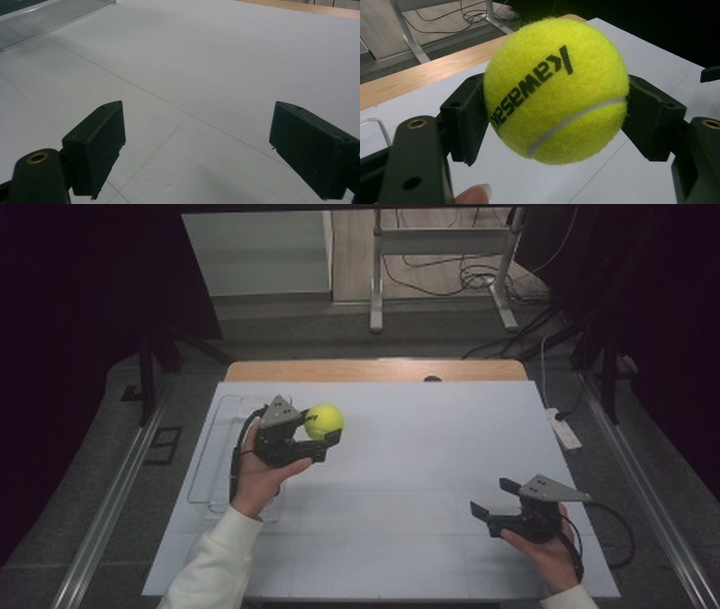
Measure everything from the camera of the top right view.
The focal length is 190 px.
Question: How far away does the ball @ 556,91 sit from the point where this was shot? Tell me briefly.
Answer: The depth at the ball @ 556,91 is 7.4 cm.

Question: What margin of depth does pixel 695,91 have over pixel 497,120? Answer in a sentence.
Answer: The depth gap between pixel 497,120 and the farther pixel 695,91 is 29.8 cm.

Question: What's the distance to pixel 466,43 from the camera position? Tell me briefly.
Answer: Measured from the camera, pixel 466,43 is 173.8 cm away.

